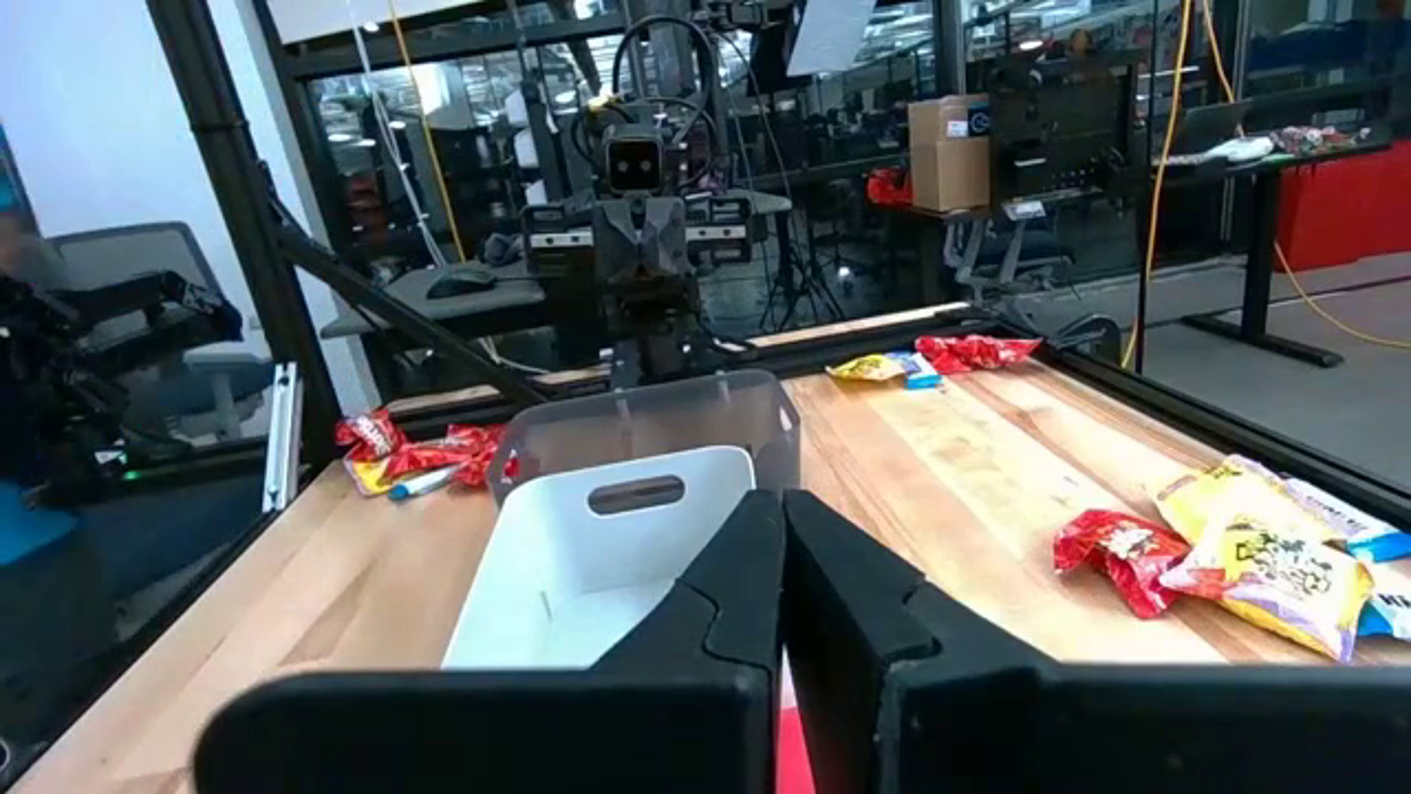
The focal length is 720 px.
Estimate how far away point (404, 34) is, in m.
3.27
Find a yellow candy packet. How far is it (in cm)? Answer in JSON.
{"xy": [1275, 576], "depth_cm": 34.0}
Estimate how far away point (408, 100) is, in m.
3.34
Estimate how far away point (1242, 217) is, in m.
3.83
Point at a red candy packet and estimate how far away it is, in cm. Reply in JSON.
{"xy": [957, 353], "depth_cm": 72.7}
